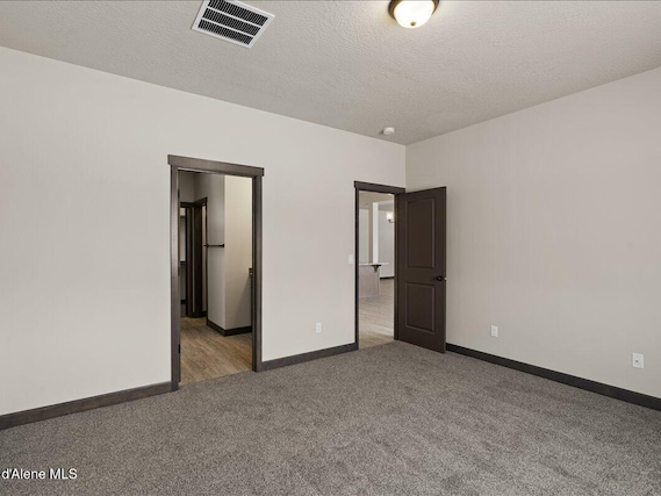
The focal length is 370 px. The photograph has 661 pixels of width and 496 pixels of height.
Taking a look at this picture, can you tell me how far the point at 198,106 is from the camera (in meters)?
3.48

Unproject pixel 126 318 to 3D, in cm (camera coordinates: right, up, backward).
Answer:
(-174, -60, -309)

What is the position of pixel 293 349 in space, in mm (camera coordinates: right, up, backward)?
(-420, -1139, -4119)

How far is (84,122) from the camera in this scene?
115 inches

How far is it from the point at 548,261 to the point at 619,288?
0.62 m

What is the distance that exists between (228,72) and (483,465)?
338 cm

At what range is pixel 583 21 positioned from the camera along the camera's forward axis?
91.3 inches

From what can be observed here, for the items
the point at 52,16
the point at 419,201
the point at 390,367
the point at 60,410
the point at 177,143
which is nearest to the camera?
the point at 52,16

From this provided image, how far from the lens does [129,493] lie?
1.93m

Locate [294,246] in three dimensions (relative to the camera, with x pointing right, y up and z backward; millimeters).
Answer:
(-409, 14, -4139)

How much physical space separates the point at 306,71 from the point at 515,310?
321 centimetres

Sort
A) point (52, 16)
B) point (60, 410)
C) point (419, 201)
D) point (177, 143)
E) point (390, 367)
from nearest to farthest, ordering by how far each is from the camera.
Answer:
point (52, 16), point (60, 410), point (177, 143), point (390, 367), point (419, 201)

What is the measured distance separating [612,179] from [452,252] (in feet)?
5.96

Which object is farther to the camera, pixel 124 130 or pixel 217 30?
pixel 124 130

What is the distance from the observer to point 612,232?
323 cm

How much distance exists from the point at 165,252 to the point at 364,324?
12.5ft

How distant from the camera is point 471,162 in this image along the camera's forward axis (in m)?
4.39

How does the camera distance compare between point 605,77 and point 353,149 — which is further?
point 353,149

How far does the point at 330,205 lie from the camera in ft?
14.5

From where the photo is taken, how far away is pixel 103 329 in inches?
118

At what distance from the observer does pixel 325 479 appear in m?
2.06

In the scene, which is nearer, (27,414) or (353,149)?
(27,414)

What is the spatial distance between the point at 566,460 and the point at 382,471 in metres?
1.15
